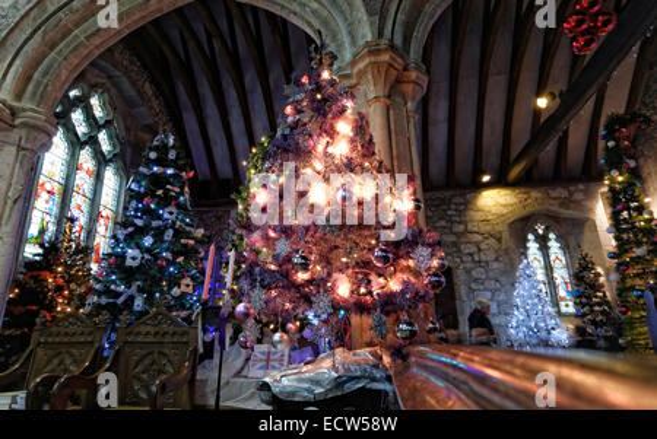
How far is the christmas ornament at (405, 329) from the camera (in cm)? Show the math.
Endpoints: (406, 314), (406, 340)
Actual size ≈ 14.9 cm
Apparent size = 340 − 314 = 26 px
Focal length ≈ 340 px
Distance = focal length × actual size / apparent size = 340 × 14.9 / 26 = 194.8 cm
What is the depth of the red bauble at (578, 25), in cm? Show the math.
Endpoints: (563, 23), (589, 23)
Actual size ≈ 22.2 cm
Apparent size = 589 − 563 = 26 px
Distance = focal length × actual size / apparent size = 340 × 22.2 / 26 = 290.3 cm
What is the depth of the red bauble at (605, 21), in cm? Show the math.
Endpoints: (604, 11), (604, 34)
Actual size ≈ 19.3 cm
Apparent size = 34 − 11 = 23 px
Distance = focal length × actual size / apparent size = 340 × 19.3 / 23 = 285.3 cm
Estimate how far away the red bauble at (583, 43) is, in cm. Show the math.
Endpoints: (571, 42), (598, 42)
Actual size ≈ 23.3 cm
Apparent size = 598 − 571 = 27 px
Distance = focal length × actual size / apparent size = 340 × 23.3 / 27 = 293.4 cm
